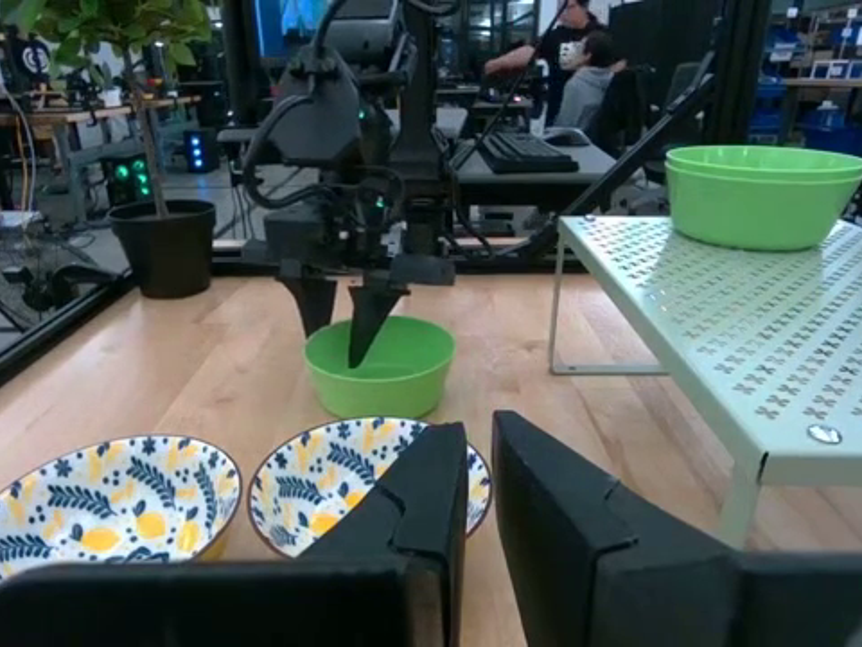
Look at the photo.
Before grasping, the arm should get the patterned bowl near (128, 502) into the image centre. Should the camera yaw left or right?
left
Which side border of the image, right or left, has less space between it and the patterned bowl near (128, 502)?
left
